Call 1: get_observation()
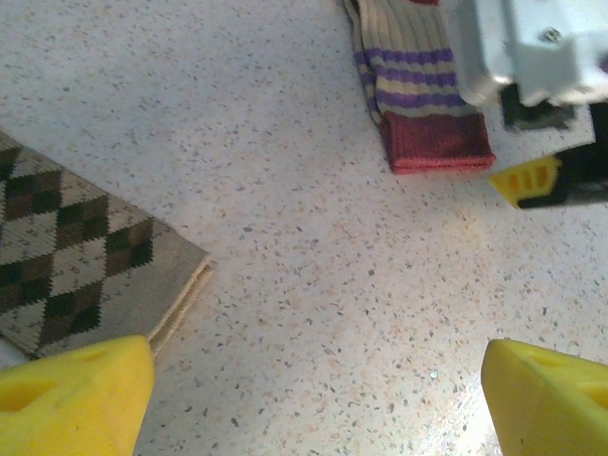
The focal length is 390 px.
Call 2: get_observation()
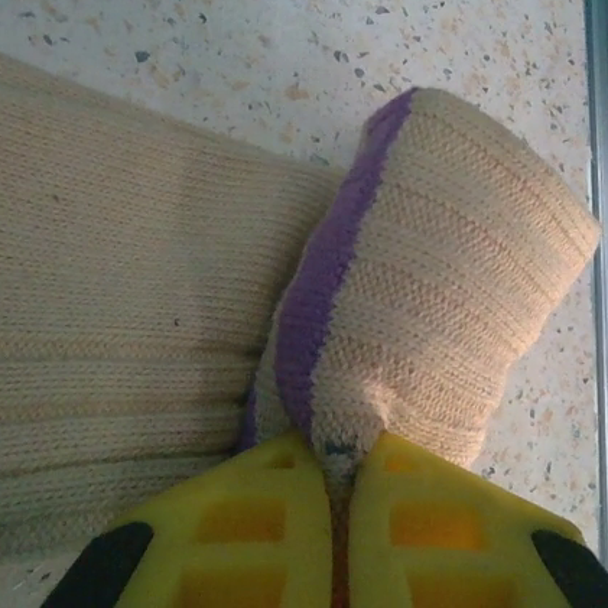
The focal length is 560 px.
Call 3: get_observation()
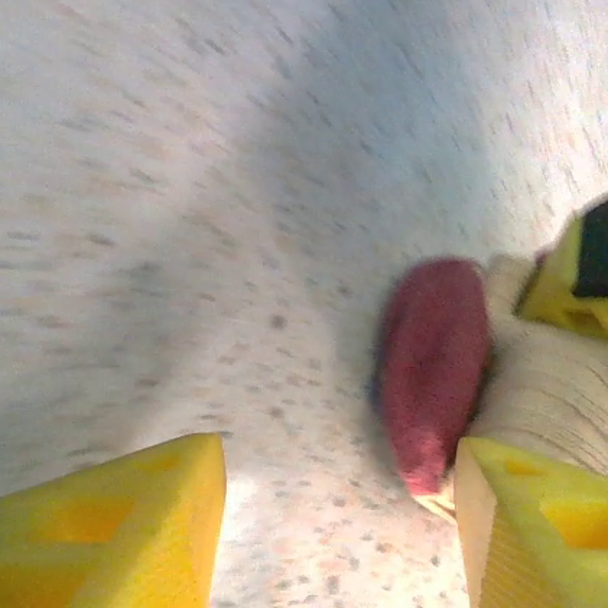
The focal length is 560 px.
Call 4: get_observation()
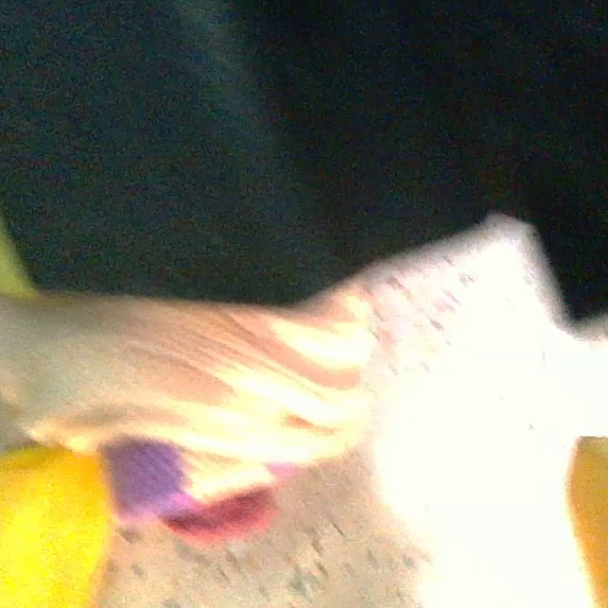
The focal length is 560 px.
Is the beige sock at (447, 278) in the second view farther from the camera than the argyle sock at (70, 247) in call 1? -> No
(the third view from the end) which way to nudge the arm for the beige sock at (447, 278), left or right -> Right
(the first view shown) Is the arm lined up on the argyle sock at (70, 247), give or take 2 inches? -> No
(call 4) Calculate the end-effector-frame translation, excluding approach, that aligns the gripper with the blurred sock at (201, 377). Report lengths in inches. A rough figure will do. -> 1 inch left, 1 inch up
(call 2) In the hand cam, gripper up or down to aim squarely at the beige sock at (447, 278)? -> Up
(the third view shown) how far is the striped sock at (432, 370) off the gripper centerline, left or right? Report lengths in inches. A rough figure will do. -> 1 inch right
